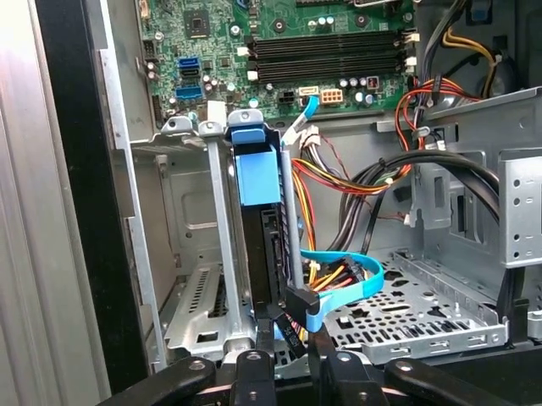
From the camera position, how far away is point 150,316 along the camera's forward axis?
0.17 meters

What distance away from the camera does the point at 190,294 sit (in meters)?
0.26

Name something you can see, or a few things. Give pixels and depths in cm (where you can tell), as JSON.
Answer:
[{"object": "motherboard", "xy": [279, 51], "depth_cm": 29.7}, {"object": "blue cable", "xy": [370, 286]}]

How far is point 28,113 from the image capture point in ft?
1.00

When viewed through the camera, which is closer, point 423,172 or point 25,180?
point 423,172

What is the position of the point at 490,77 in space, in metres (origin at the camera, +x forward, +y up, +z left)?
(0.283, 0.111, -0.188)

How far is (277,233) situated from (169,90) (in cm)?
19.0

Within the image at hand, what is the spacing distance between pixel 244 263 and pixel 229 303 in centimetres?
2.3

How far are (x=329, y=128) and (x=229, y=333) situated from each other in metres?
0.22

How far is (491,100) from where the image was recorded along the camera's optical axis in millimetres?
219

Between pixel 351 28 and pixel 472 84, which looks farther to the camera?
pixel 472 84

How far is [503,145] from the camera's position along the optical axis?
0.22 m

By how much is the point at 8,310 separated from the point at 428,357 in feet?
1.23

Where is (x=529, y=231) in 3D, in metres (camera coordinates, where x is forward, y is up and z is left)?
(0.185, -0.014, -0.145)

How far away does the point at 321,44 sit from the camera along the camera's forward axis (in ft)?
0.99

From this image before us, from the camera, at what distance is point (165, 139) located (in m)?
0.18

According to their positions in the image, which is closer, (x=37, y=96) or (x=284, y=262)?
(x=284, y=262)

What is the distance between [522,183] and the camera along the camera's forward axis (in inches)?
7.11
